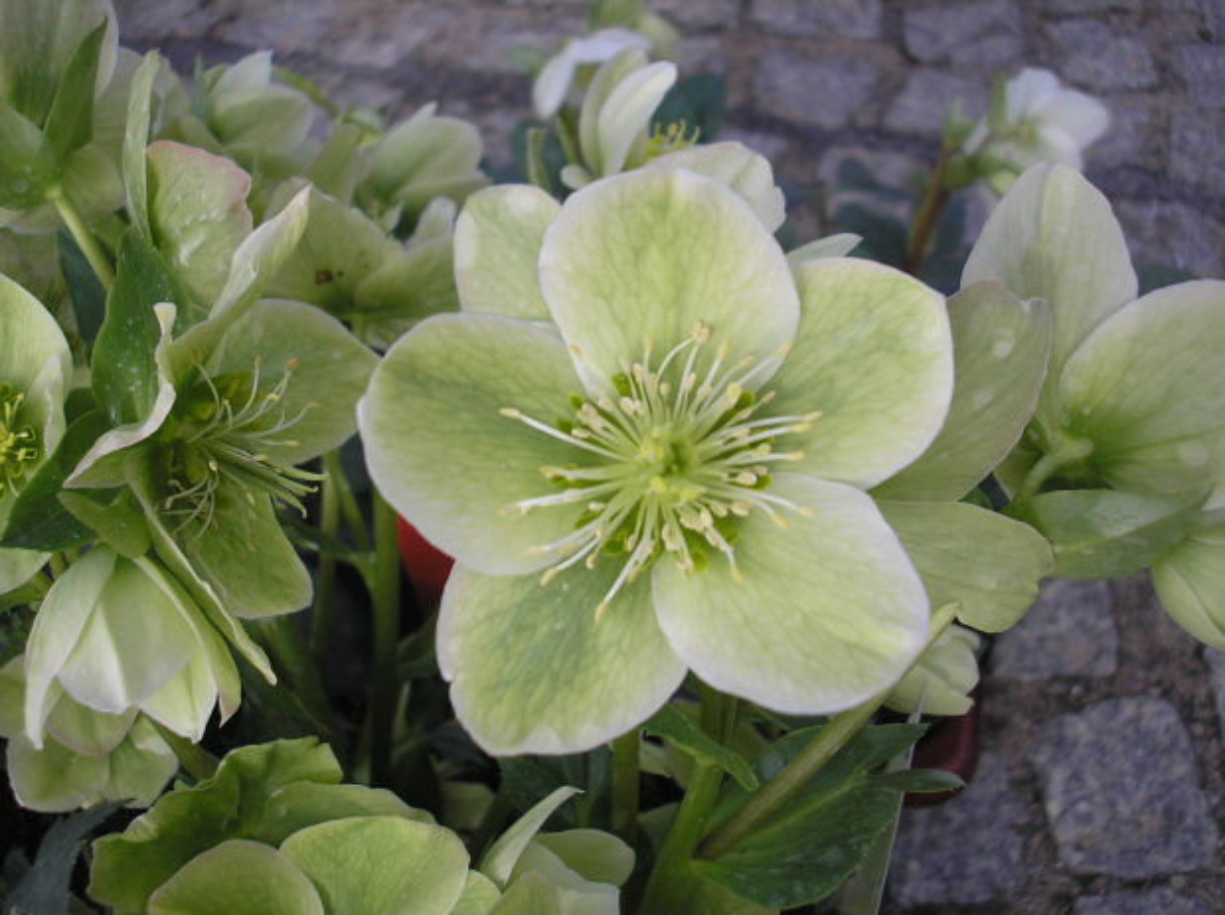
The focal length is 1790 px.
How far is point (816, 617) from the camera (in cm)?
21.6
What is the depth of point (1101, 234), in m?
0.234
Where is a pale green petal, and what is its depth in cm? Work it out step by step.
Pixel: (801, 605)
Opposite edges: (666, 633), (917, 580)
Apparent size = √((917 - 666)² + (633 - 580)²) = 257 px
Actual size ≈ 3.1 cm
Distance from the camera = focal length × actual size / apparent size = 1790 × 3.1 / 257 = 21.6 cm
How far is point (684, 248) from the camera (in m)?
0.225
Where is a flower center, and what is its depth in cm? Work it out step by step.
Pixel: (668, 463)
Opposite edges: (530, 554), (787, 348)
Apparent size = √((787 - 530)² + (554 - 348)²) = 329 px
Actual size ≈ 4.3 cm
Distance from the camera = focal length × actual size / apparent size = 1790 × 4.3 / 329 = 23.4 cm
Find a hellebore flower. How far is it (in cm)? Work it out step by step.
Pixel: (660, 459)
Opposite edges: (654, 168), (660, 702)
Apparent size = √((660 - 654)² + (702 - 168)²) = 534 px
Actual size ≈ 6.7 cm
Distance from the camera = focal length × actual size / apparent size = 1790 × 6.7 / 534 = 22.5 cm
